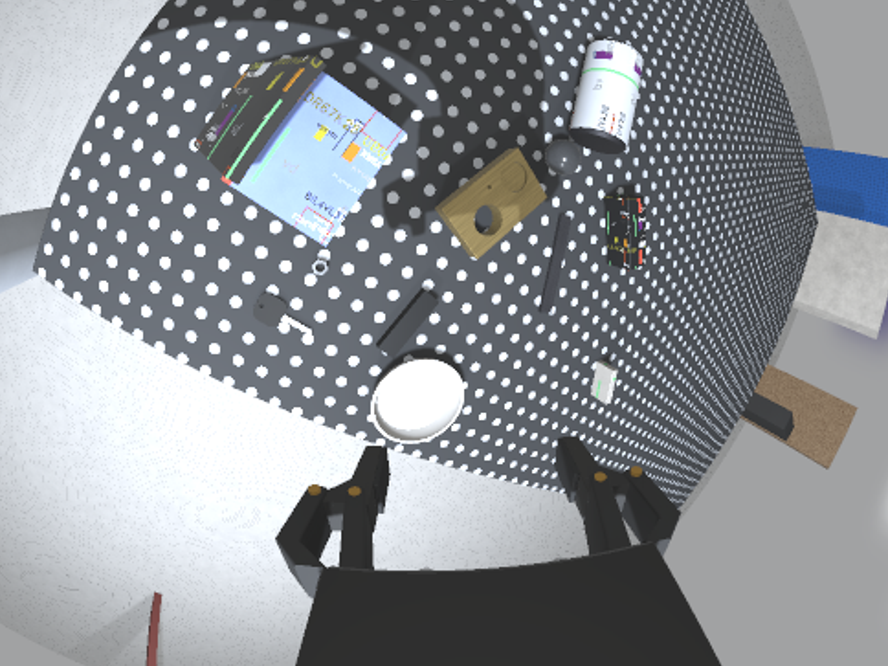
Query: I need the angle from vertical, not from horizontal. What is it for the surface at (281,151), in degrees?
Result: 90°.
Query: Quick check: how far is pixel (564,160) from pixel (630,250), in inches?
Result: 6 in.
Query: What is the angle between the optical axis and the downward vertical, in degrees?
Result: 31°.
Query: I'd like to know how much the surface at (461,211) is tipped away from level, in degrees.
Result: 1°.
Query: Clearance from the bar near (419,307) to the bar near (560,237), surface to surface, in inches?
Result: 5 in.
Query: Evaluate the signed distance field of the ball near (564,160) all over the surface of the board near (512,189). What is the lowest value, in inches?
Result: 1 in.
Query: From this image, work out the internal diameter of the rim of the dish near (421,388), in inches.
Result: 4 in.
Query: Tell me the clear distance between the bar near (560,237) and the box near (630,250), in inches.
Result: 2 in.
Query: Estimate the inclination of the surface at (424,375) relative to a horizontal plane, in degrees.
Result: 0°.
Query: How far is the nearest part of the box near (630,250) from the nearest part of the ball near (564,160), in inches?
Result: 3 in.
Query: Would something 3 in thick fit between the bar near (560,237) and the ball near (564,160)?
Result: Nope.
